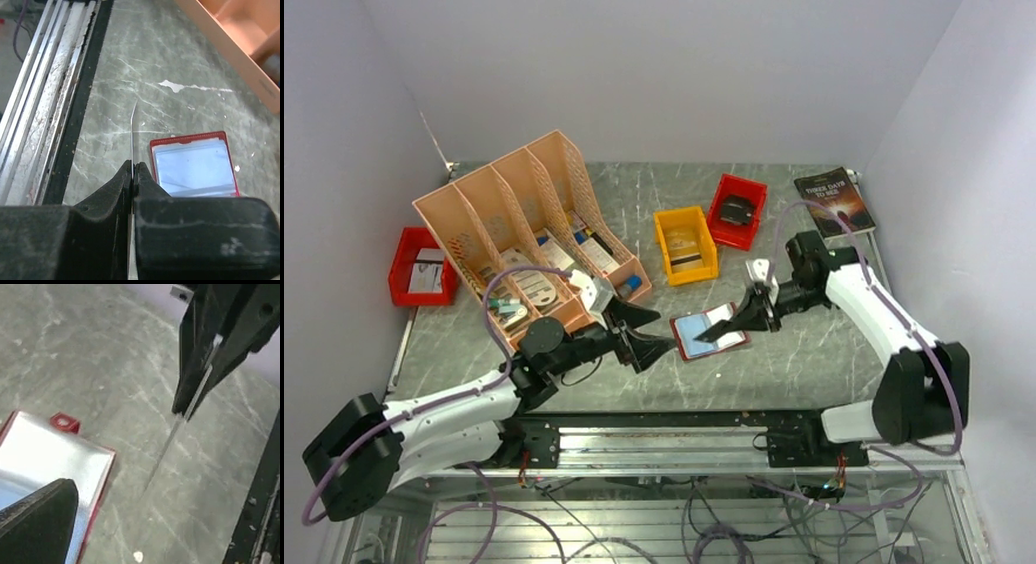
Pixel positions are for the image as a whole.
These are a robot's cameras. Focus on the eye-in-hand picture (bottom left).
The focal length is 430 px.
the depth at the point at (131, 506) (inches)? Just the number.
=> 16.0
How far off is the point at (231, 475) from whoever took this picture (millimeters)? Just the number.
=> 493
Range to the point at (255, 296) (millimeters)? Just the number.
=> 243
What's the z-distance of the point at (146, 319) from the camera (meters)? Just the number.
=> 0.672
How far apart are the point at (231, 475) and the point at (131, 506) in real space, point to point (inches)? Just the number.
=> 5.7
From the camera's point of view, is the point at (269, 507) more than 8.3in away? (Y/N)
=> Y
